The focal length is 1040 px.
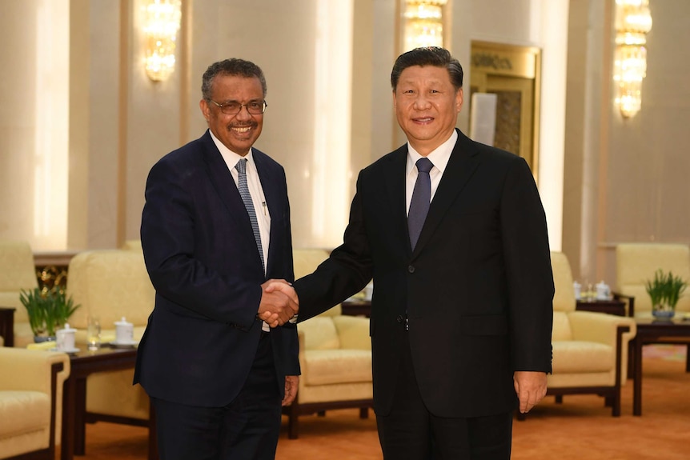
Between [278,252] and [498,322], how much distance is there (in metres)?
0.69

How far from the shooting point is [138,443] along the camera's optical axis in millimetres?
5855

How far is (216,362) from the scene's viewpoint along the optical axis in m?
2.88

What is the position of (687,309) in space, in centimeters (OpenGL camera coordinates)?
(300, -69, -909)

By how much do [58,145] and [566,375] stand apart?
13.6ft

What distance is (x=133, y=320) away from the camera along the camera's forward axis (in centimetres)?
604

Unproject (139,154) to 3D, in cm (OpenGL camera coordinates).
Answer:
(-160, 59, -812)

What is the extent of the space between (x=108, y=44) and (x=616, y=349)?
4.32m

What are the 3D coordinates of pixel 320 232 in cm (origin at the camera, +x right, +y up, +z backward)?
(-23, -2, -965)

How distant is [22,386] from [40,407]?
7.0 inches

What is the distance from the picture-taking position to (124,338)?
531cm

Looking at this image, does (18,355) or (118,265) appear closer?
(18,355)

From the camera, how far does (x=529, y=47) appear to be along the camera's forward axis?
1119 centimetres

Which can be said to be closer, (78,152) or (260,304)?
(260,304)

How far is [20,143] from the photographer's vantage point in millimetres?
7852

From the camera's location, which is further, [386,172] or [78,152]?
[78,152]

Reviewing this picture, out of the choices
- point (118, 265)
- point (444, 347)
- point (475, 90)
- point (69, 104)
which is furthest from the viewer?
point (475, 90)

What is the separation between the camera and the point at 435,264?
276 cm

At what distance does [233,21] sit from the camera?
8.87 m

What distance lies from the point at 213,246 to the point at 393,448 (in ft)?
2.43

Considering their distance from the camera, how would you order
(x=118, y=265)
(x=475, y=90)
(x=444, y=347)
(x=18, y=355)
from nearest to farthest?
(x=444, y=347) < (x=18, y=355) < (x=118, y=265) < (x=475, y=90)

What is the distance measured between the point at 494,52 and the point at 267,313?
8.47 meters

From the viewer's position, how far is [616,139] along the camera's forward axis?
36.9ft
